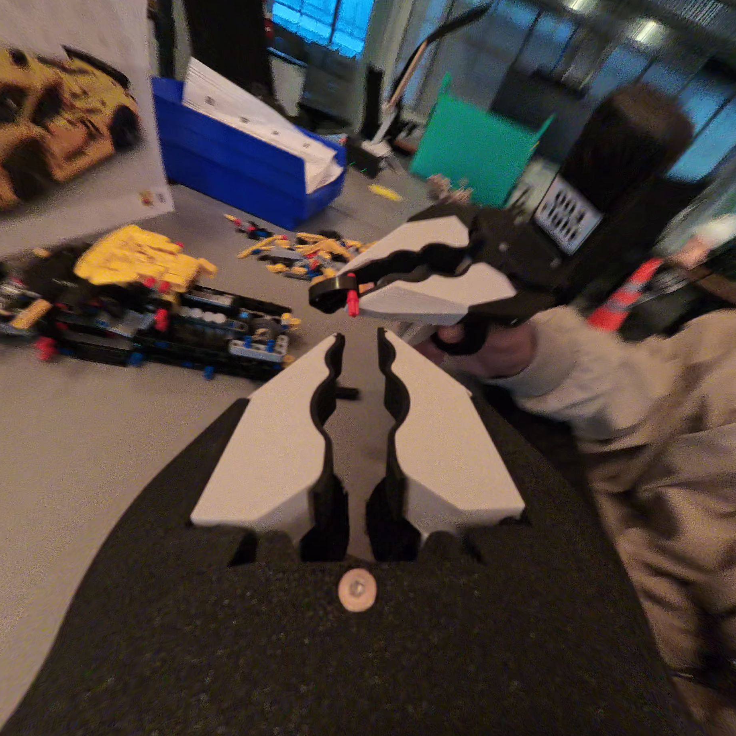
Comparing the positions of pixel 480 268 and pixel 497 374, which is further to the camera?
pixel 497 374

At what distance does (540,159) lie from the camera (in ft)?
15.964

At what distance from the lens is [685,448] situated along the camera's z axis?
10.96 inches

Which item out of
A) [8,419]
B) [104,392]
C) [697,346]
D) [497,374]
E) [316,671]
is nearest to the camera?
[316,671]

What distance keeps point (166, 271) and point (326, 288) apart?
0.136 meters

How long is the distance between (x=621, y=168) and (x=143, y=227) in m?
0.435

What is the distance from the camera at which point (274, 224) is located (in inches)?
19.17

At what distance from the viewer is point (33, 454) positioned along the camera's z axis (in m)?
0.171

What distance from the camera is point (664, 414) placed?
12.14 inches

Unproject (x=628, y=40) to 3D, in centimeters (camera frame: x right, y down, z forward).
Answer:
(344.9, -434.0, 427.2)

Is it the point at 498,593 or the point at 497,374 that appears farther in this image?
the point at 497,374

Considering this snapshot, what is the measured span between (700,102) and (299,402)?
7240 mm

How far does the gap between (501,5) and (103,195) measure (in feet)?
23.421

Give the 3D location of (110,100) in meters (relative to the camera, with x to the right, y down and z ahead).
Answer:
(-0.245, -0.254, 0.302)

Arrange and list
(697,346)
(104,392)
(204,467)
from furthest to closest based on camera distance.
(697,346) > (104,392) > (204,467)

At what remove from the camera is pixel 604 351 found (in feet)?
0.999

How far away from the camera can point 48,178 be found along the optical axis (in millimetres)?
273

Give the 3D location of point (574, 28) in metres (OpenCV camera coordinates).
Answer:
(2.897, -4.773, 4.522)

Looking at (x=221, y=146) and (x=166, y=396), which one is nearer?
(x=166, y=396)

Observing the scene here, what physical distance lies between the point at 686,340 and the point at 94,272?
508mm

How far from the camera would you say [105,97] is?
0.296m

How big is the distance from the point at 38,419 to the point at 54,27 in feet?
0.991

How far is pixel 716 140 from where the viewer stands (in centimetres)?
459.8
